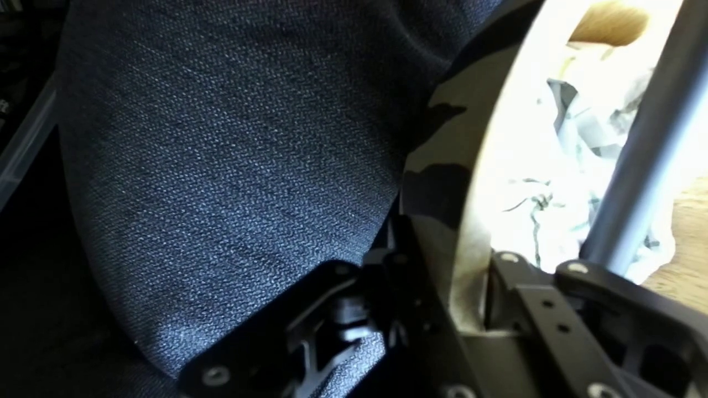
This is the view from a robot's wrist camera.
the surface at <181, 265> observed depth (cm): 24
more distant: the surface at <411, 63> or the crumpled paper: surface at <411, 63>
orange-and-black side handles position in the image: Can't see any orange-and-black side handles.
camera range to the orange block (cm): No orange block in this image.
